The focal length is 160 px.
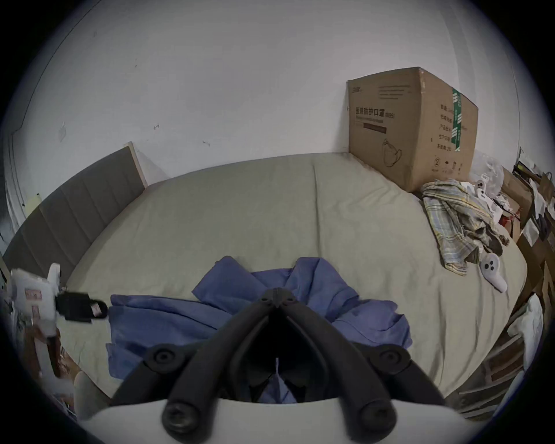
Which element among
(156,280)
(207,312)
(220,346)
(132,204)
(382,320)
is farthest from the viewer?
(132,204)

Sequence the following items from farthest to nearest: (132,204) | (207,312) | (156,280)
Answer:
(132,204) → (156,280) → (207,312)

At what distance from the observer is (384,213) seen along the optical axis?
16.33 inches

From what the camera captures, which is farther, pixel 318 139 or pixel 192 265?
pixel 318 139

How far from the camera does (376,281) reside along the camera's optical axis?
257 millimetres

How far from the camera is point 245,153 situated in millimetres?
966

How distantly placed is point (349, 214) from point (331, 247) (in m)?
0.14

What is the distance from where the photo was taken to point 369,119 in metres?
0.65

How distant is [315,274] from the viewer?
27.4cm

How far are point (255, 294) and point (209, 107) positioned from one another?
3.361 ft

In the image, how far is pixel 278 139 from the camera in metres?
0.93

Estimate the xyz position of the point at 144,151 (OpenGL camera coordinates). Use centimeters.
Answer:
(-94.4, 50.8, -84.8)

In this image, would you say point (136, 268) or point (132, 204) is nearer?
point (136, 268)

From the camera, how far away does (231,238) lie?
1.303 ft

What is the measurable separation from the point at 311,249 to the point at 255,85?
37.32 inches

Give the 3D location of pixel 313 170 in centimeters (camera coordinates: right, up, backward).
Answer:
(16.6, 23.7, -71.3)

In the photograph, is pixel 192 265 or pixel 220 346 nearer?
pixel 220 346

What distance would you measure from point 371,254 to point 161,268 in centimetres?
48.6

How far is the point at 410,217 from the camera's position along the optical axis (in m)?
0.38

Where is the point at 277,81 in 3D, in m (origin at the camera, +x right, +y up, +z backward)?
(0.004, 0.808, -0.721)

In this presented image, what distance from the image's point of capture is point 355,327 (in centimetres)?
16.9

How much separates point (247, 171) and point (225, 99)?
0.49 m

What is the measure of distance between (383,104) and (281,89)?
1.864ft
